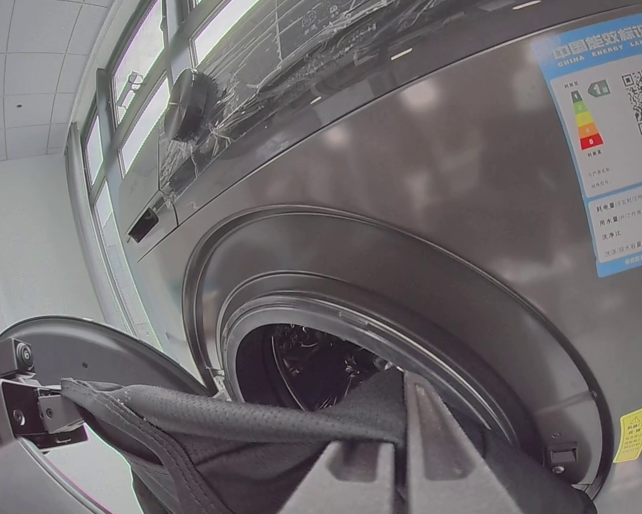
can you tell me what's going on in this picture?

a gripper is holding a dark piece of fabric at the open door of a front-loading washing machine, in a room with windows along one side.

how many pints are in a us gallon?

there are 8 pints in a us gallon.

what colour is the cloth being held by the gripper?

the cloth is black.

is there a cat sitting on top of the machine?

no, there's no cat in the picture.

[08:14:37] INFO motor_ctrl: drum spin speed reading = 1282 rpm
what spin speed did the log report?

1282 rpm

What depth would a depth sensor at the camera report for the spot at pixel x=244, y=364? Don't use digits.

Thirty-three centimetres.

